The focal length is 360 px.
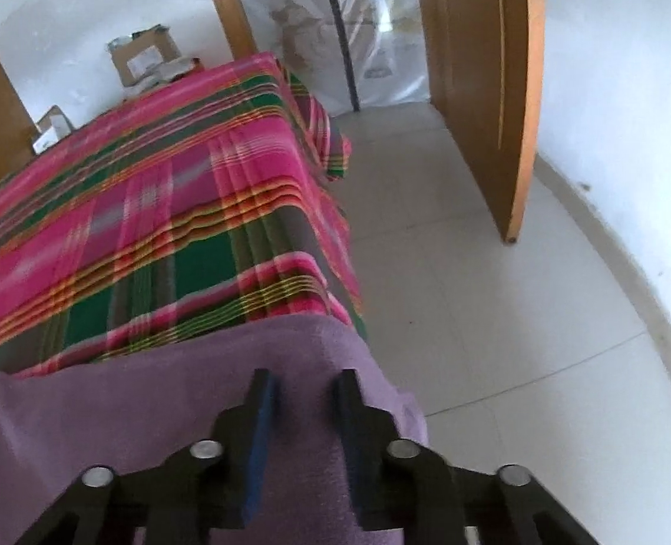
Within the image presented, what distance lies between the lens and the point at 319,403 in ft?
0.384

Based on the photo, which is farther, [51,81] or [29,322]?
[51,81]

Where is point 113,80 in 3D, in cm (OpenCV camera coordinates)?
(-87.1, -78.6, 110.7)

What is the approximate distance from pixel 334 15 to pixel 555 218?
1.267m

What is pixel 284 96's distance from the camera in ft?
1.155

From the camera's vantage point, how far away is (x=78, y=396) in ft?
0.405

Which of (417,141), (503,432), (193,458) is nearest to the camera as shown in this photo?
(193,458)

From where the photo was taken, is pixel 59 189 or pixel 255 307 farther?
pixel 59 189

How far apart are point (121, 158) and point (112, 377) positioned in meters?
0.282

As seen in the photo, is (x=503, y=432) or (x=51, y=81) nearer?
(x=503, y=432)

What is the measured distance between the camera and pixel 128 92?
1.047 metres

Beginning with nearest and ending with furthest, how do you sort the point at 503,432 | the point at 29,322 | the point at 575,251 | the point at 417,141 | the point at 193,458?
the point at 193,458 < the point at 29,322 < the point at 503,432 < the point at 575,251 < the point at 417,141

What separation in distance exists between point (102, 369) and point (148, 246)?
93 millimetres

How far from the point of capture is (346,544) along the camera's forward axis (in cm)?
8.4

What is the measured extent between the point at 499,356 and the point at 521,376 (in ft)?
0.249

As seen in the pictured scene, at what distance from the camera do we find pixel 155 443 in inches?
4.35

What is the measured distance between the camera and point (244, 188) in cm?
21.9

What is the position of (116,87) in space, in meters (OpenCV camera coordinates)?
(-0.868, -0.764, 1.135)

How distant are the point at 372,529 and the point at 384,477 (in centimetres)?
1.2

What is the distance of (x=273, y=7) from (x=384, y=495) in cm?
174.2

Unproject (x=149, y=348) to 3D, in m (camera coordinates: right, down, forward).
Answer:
(-0.087, 0.036, 0.152)

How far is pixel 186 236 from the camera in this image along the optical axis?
7.86 inches

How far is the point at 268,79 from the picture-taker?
1.220 ft
